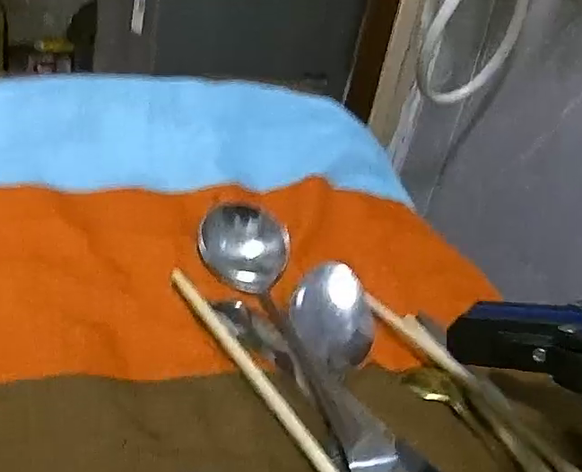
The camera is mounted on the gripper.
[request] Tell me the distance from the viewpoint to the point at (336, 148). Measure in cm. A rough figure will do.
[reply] 41 centimetres from the camera.
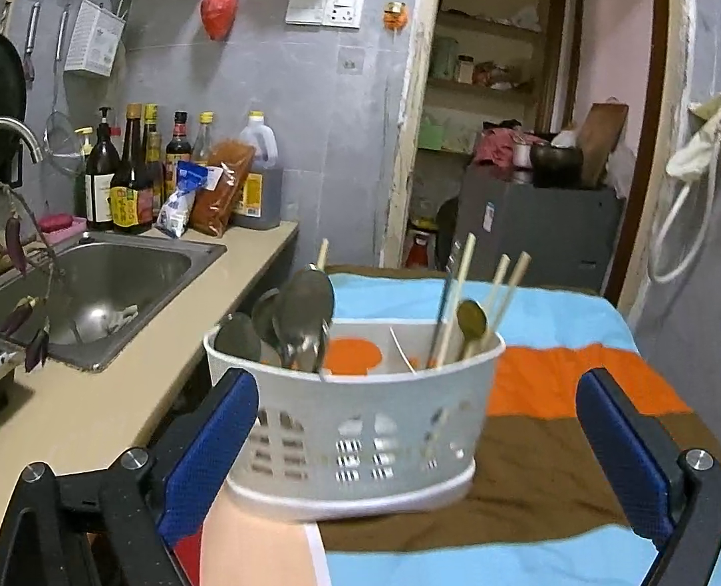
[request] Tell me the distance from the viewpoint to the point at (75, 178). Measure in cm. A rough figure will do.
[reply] 73 centimetres from the camera.
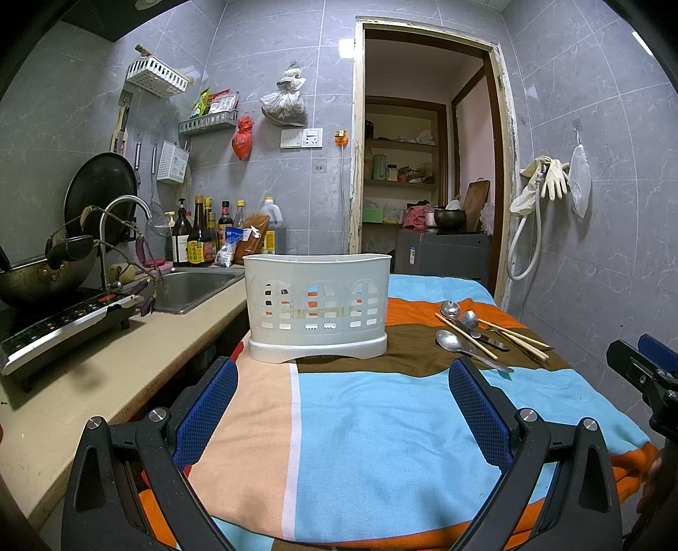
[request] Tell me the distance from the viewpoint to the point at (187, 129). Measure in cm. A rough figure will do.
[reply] 82 centimetres from the camera.
